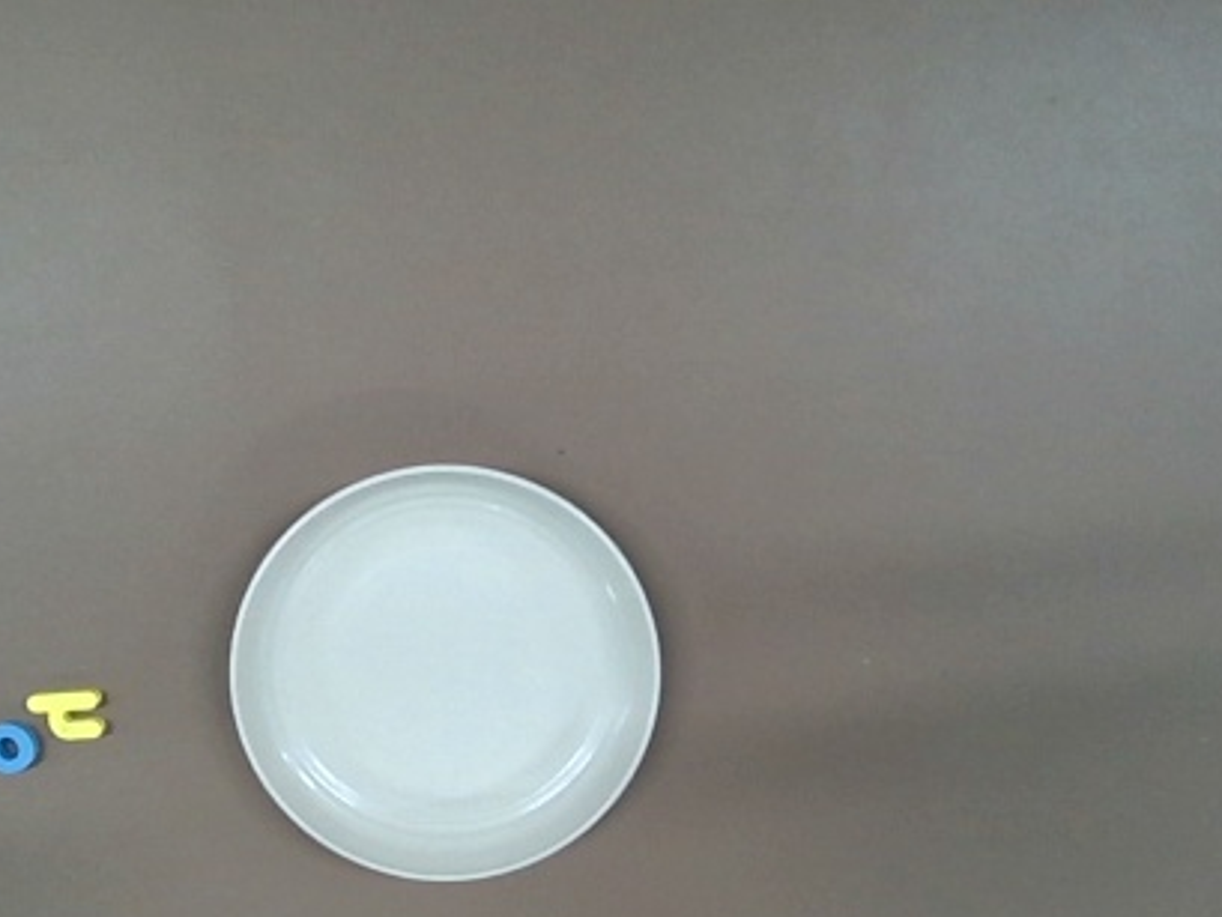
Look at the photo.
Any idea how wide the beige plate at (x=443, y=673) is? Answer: ~20.0 centimetres.
